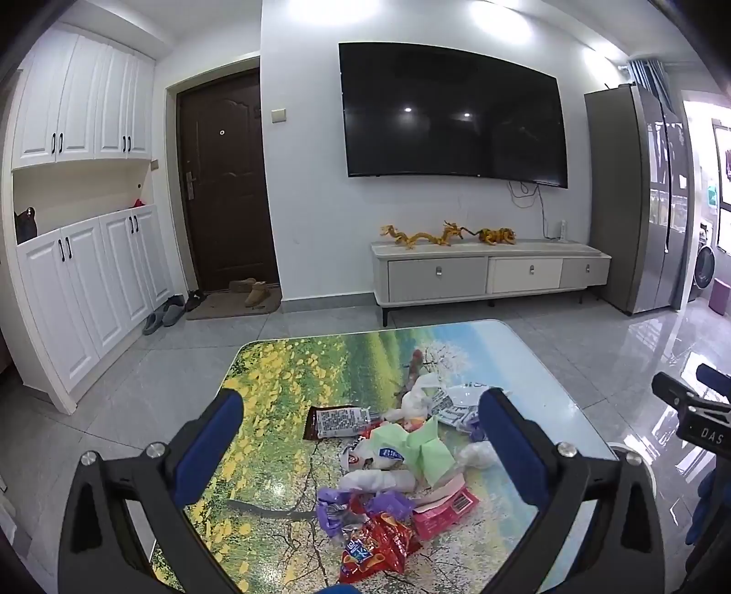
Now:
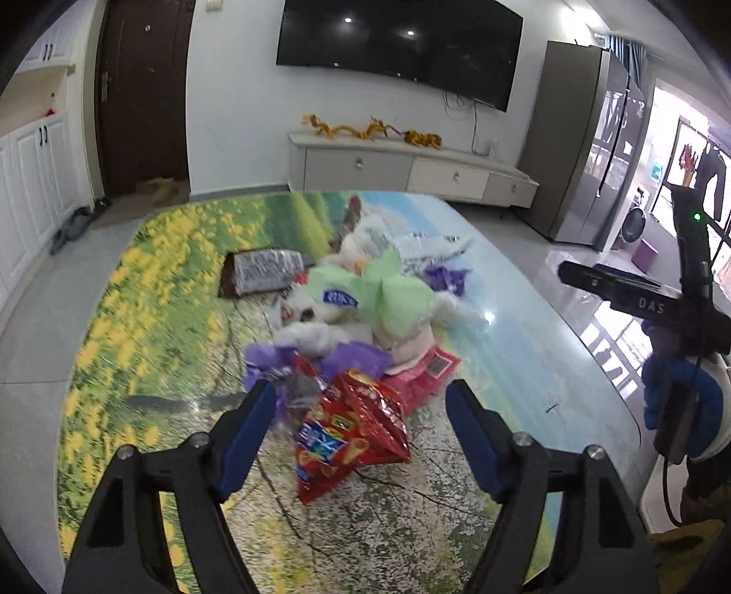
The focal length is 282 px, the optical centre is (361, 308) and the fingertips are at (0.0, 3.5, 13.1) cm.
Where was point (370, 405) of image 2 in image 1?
[389, 537]
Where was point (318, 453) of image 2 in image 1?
[355, 558]
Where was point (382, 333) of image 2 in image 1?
[422, 479]
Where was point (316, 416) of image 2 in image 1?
[358, 537]
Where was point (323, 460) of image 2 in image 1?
[357, 562]
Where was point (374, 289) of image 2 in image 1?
[415, 452]
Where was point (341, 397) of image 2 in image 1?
[374, 529]
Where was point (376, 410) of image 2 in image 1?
[391, 540]
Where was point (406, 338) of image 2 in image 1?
[437, 486]
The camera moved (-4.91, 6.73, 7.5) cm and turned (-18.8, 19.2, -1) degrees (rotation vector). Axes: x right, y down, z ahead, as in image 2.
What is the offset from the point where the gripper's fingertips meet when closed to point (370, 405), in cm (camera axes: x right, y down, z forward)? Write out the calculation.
Same point in image 1: (389, 537)
Lens distortion: too large to triangulate
Depth ~ 13.2 cm
Right of the camera ~ 0.4 cm
Down from the camera ~ 4.7 cm
From the fingertips = (right, down, depth) - fingertips = (0.4, 4.7, 13.2) - (0.0, 3.5, 13.1) = (0.4, 1.2, 0.1) cm
Would closing now pinch that exact spot? maybe
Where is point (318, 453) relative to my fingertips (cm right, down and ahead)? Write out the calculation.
Same point in image 1: (355, 558)
Lens distortion: too large to triangulate
Depth ~ 12.6 cm
Right of the camera ~ -2.2 cm
Down from the camera ~ 7.3 cm
From the fingertips = (right, down, depth) - fingertips = (-2.2, 7.3, 12.6) - (0.0, 3.5, 13.1) = (-2.2, 3.8, -0.5) cm
Would closing now pinch that exact spot? no
